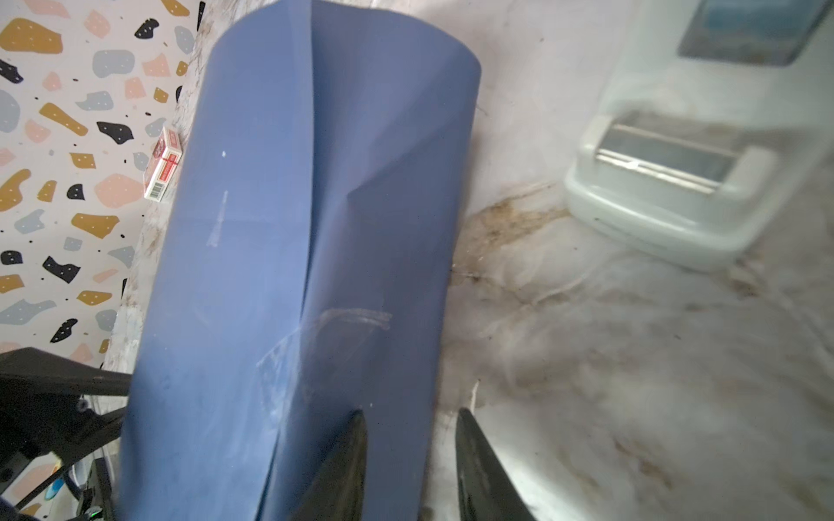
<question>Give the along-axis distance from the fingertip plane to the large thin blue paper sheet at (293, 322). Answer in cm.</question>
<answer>around 0.6 centimetres</answer>
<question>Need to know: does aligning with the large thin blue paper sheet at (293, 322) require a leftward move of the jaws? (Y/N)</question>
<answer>Y</answer>
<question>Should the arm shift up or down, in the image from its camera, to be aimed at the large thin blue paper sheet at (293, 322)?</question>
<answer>up</answer>
